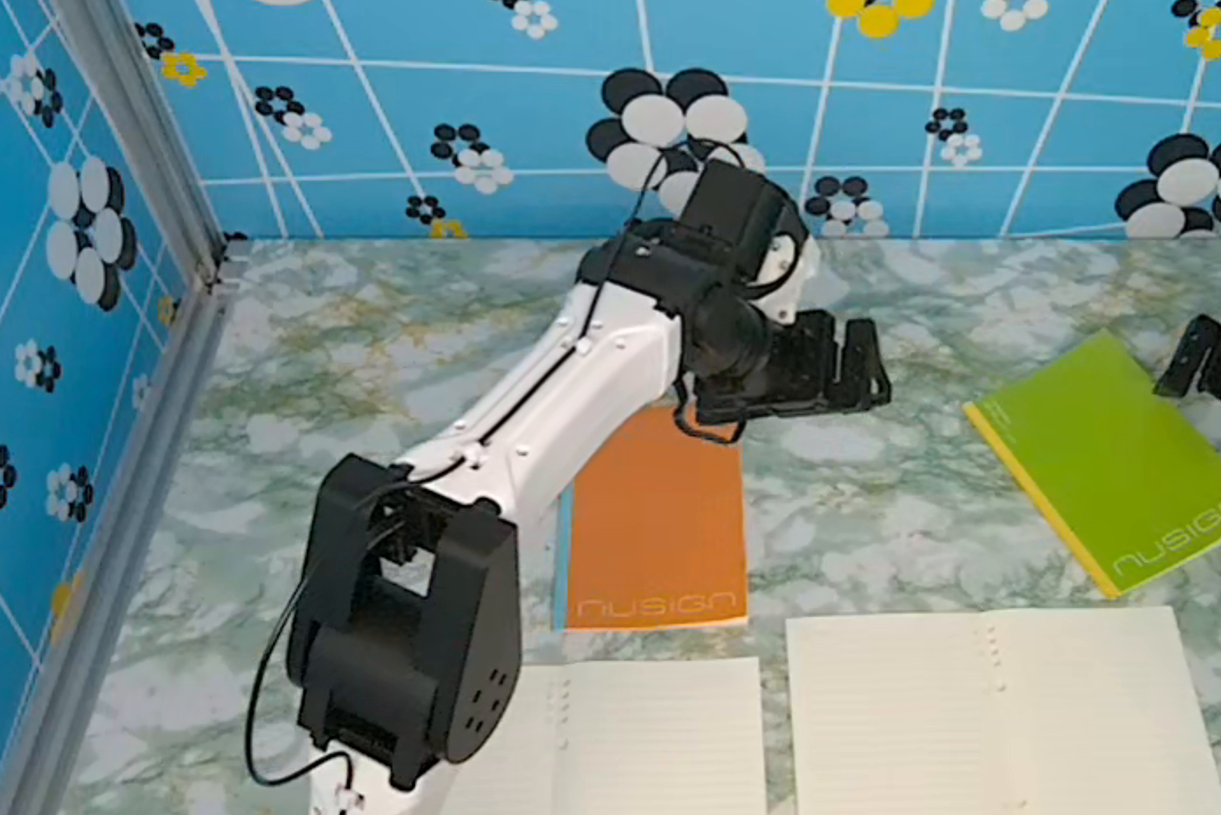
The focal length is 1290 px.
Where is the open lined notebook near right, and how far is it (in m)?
(992, 751), 0.927 m
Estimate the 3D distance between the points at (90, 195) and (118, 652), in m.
0.38
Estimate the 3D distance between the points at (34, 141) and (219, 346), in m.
0.25
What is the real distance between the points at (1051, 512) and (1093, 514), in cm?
3.3
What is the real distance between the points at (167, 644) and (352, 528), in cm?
51.2
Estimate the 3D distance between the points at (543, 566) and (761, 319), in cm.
30.3
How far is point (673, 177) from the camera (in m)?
1.22
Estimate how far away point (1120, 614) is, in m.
0.99
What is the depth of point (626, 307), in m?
0.69
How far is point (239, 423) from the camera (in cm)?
110.6
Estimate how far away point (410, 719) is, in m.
0.57
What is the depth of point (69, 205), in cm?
105.8
